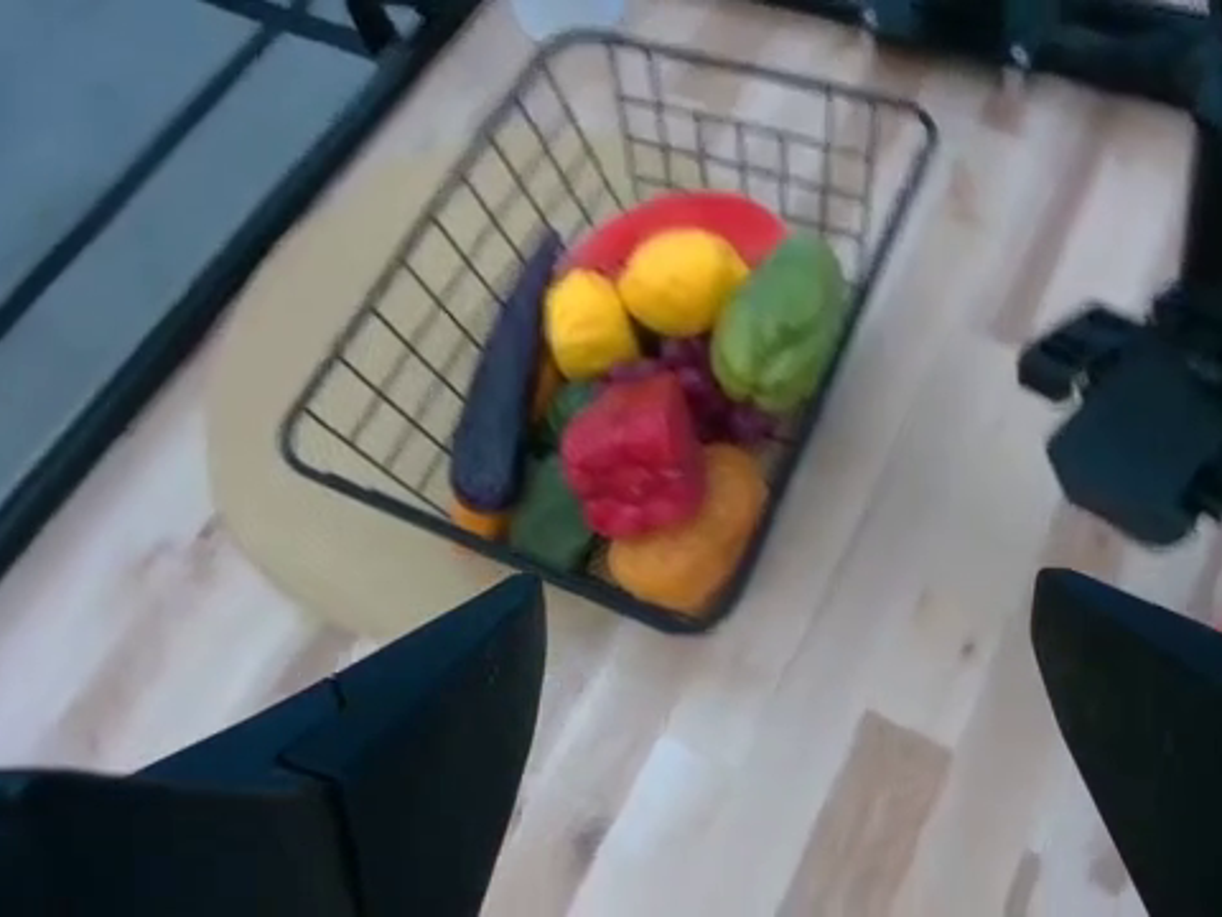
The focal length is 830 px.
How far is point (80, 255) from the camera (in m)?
1.76
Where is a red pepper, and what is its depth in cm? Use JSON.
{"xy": [635, 457], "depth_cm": 36.4}
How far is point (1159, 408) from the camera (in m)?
0.28
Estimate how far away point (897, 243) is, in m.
0.53
